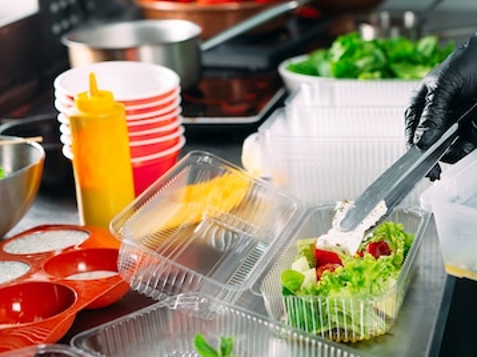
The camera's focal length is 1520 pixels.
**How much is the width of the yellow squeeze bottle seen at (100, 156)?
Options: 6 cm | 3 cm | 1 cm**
6 cm

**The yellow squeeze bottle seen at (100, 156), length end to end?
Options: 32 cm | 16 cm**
16 cm

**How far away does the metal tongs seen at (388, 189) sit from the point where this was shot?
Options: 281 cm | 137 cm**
137 cm

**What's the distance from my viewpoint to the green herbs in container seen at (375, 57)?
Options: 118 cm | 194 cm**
194 cm

